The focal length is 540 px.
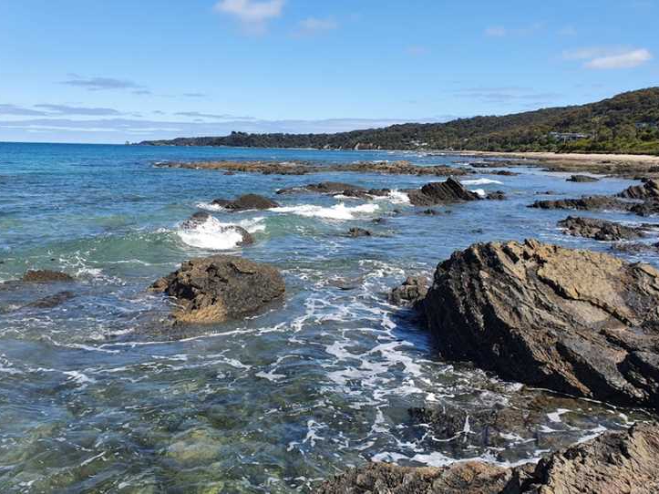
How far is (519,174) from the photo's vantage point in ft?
223

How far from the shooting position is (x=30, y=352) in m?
11.0

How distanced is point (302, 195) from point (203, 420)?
3435 centimetres

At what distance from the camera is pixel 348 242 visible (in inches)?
926

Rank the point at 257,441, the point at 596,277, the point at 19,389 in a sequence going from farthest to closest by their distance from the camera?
the point at 596,277 > the point at 19,389 > the point at 257,441

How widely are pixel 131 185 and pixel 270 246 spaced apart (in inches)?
1209

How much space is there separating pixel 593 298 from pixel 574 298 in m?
0.40

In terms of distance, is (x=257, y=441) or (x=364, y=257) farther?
(x=364, y=257)

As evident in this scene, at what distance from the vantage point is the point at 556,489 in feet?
13.4

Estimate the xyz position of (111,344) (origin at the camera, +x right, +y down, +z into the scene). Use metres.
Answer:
(-4.56, 2.05, 11.44)

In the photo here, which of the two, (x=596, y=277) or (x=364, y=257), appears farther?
(x=364, y=257)

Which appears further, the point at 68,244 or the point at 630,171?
the point at 630,171

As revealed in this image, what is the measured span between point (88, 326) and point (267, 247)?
10391 mm

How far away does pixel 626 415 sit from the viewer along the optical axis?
8.50m

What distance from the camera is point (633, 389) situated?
8730 millimetres

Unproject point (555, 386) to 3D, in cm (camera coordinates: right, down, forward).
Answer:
(390, 241, 922)

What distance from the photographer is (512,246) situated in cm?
1190

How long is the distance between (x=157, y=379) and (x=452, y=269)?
6.60 meters

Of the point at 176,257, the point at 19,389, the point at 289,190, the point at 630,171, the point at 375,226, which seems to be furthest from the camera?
the point at 630,171

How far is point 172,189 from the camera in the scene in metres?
45.9

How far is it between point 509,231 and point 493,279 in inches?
674

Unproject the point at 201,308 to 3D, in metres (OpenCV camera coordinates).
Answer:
(-3.09, 1.49, 13.20)

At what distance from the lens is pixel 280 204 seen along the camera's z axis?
35410mm
